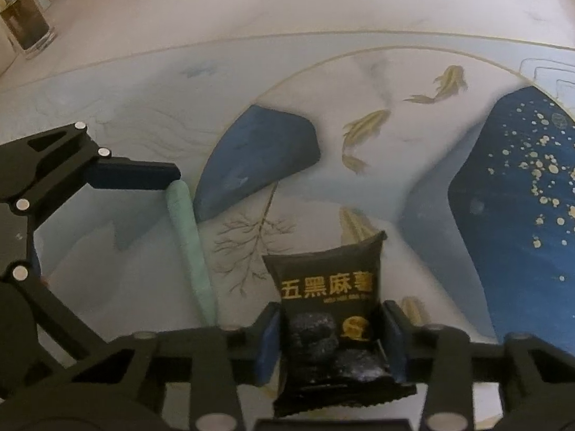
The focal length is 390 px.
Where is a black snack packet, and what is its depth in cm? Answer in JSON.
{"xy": [335, 362], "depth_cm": 12.8}
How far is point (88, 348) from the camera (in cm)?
12.0
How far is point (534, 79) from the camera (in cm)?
23.5
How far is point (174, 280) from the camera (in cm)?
19.6
